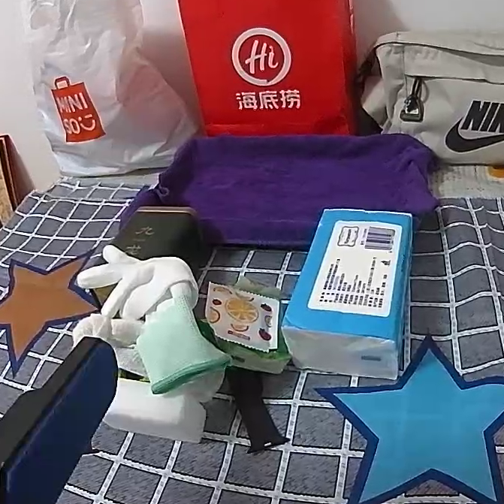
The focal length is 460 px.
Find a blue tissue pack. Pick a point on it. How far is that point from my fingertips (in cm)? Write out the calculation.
Where the fingertips would meet: at (319, 337), depth ≈ 12.9 cm
Blue tissue pack: at (344, 317), depth ≈ 34.6 cm
Forward = object depth - fingertip depth = 34.6 - 12.9 = 21.7 cm
Right of the fingertips ≈ 2.1 cm
Down from the fingertips ≈ 4.5 cm
Straight-line distance = sqrt(forward^2 + right^2 + down^2) = sqrt(21.7^2 + 2.1^2 + 4.5^2) = 22.3 cm
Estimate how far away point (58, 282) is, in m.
0.482
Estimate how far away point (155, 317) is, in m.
0.330
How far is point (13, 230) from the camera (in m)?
0.581
